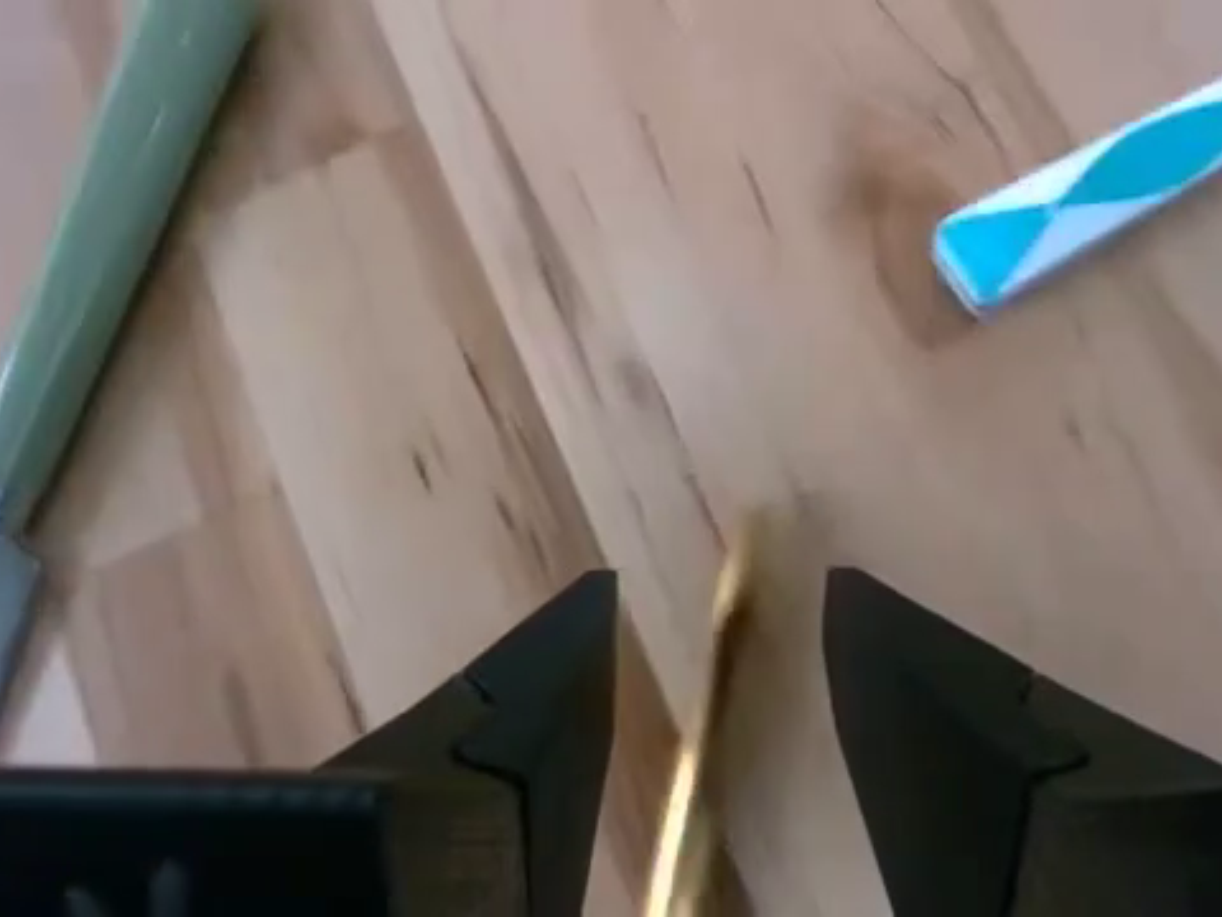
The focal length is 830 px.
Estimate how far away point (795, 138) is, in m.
0.127
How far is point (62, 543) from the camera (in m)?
0.131
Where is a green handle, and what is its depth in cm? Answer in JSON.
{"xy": [146, 169], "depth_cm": 13.1}
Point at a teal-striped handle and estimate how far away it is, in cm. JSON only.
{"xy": [1027, 227], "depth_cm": 11.4}
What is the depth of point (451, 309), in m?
0.129
